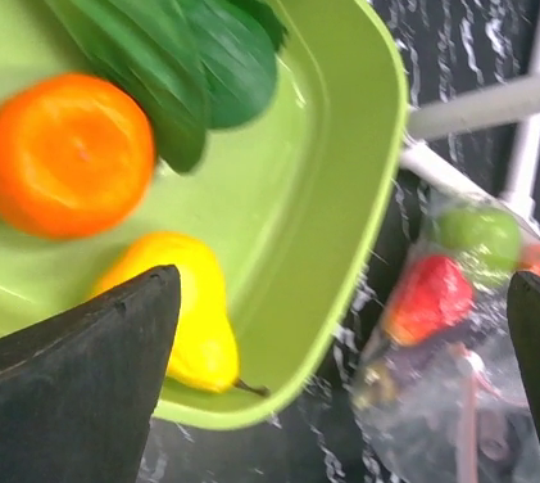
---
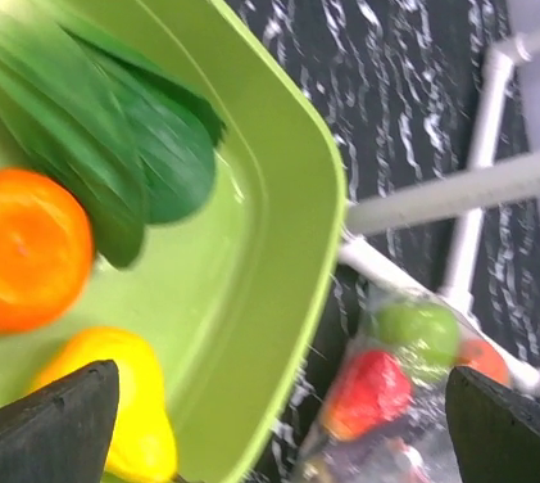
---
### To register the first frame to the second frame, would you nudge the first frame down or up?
Down

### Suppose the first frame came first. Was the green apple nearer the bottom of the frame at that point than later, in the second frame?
No

